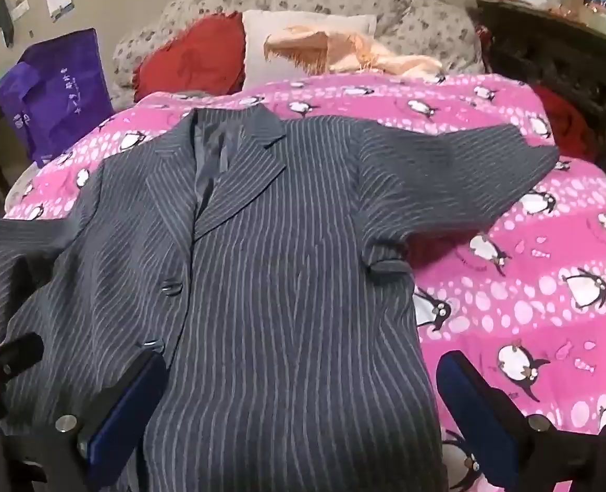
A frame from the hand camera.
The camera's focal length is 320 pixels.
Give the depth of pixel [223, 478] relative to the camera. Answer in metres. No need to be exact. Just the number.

0.16

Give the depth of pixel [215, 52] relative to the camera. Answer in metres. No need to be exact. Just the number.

0.84

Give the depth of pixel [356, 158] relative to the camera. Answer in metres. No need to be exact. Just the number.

0.36

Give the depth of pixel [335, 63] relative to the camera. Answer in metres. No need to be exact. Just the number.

0.75

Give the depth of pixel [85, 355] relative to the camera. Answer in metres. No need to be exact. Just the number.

0.24

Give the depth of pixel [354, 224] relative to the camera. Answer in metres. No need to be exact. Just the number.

0.34

